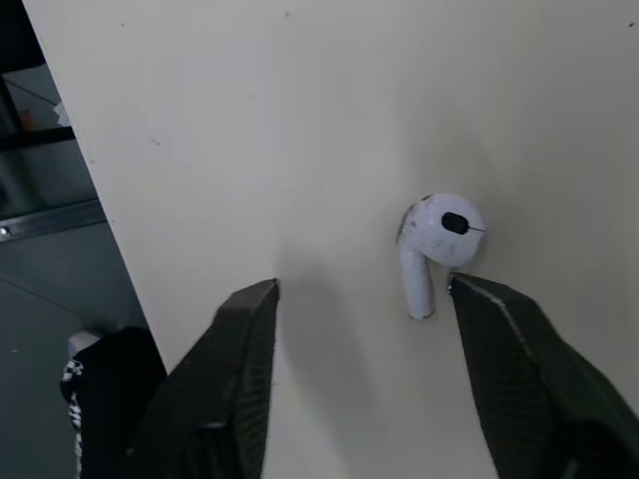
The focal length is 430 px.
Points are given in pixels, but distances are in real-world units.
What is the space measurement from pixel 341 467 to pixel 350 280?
5.6cm

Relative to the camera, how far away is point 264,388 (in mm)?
78

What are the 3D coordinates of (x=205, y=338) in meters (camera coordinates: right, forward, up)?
(-0.019, 0.072, -0.017)

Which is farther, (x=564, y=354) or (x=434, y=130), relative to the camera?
(x=434, y=130)

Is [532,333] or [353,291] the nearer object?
[532,333]

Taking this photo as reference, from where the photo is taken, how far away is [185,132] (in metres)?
0.106

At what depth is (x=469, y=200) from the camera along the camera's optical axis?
0.306 ft

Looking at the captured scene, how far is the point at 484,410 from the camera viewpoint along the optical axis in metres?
0.080

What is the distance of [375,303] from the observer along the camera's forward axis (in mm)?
107

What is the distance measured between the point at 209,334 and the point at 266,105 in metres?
0.056

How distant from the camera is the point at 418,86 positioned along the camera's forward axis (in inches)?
3.63

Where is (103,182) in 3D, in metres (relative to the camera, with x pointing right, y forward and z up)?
(-0.057, 0.113, 0.015)

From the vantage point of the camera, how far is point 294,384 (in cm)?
11.7

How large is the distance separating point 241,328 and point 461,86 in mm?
67

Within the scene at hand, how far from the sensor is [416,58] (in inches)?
3.58

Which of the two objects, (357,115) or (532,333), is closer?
(532,333)

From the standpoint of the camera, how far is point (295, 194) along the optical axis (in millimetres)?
104

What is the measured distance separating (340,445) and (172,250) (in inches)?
2.81

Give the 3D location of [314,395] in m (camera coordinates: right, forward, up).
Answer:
(-0.001, 0.117, -0.043)

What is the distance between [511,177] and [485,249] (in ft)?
0.057

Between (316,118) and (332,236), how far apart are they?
2.8cm
